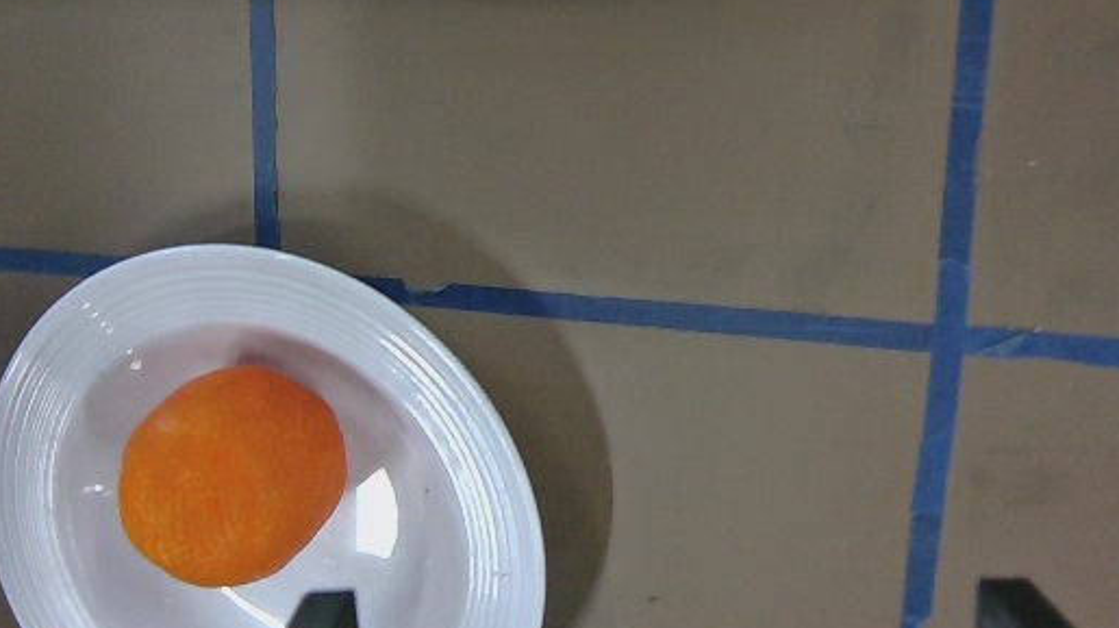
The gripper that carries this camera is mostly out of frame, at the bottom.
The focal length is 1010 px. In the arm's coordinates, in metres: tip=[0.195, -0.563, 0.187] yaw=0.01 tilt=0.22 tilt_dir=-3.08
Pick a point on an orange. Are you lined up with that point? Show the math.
Orange: at (231, 481)
Where the gripper would land: (746, 341)
Error right in the image: about -0.159 m
Error up in the image: about -0.036 m
Image right, in the arm's axes = (cos(yaw), sin(yaw)) = (cos(0.01), sin(0.01)) = (1.000, 0.010)
Image up, in the arm's axes = (-sin(yaw), cos(yaw)) = (-0.010, 1.000)
Move = error right * image right + error up * image up = -0.159 * (1.000, 0.010) + (-0.036) * (-0.010, 1.000) = (-0.159, -0.038) m
New position = tip + move = (0.195, -0.563) + (-0.159, -0.038) = (0.036, -0.601) m
Distance to move = sqrt((-0.159)^2 + (-0.038)^2) = 0.163 m
Lined up (within 0.02 m)? 0.163 >= 0.02, so no
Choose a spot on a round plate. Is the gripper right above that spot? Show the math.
Round plate: at (435, 542)
Where the gripper would land: (746, 341)
Error right in the image: about -0.114 m
Error up in the image: about -0.079 m
Image right, in the arm's axes = (cos(yaw), sin(yaw)) = (cos(0.01), sin(0.01)) = (1.000, 0.010)
Image up, in the arm's axes = (-sin(yaw), cos(yaw)) = (-0.010, 1.000)
Move = error right * image right + error up * image up = -0.114 * (1.000, 0.010) + (-0.079) * (-0.010, 1.000) = (-0.113, -0.080) m
New position = tip + move = (0.195, -0.563) + (-0.113, -0.080) = (0.082, -0.643) m
Distance to move = sqrt((-0.113)^2 + (-0.080)^2) = 0.138 m
Lined up (within 0.02 m)? 0.138 >= 0.02, so no
